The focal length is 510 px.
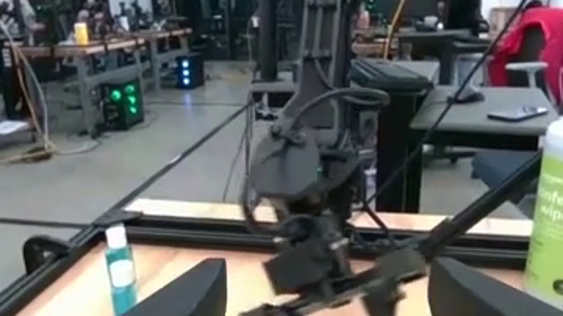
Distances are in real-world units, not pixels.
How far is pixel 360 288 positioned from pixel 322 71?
23.1cm

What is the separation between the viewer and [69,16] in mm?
5297

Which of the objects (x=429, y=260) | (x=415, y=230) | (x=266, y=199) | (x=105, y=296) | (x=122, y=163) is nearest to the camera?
(x=266, y=199)

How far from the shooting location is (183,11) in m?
6.429

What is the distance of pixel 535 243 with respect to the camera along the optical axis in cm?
60.9

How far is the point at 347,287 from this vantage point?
0.443 m

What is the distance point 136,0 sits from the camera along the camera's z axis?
6175 mm

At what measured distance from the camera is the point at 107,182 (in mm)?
3742

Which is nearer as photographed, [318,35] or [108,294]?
[318,35]

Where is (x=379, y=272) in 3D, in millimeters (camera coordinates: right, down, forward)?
(84, 99, 429)

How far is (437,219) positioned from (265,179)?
0.525 meters

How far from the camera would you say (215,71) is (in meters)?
6.582

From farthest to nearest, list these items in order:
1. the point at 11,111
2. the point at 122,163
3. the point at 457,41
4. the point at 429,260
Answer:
the point at 11,111 > the point at 122,163 > the point at 457,41 > the point at 429,260

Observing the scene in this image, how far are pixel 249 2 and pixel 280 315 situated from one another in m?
6.209

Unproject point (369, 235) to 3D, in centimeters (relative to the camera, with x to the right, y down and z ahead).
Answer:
(13.5, 11.9, 77.2)

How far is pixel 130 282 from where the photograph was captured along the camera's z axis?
1.783 feet

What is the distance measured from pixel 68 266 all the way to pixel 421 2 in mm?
3268

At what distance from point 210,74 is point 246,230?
19.581ft

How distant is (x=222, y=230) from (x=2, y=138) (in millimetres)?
4444

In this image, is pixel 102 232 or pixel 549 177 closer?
pixel 549 177

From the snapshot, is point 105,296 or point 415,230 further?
point 415,230

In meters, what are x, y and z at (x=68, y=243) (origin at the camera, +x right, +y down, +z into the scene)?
(-0.314, 0.126, 0.736)

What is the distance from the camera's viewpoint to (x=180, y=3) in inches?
252.40
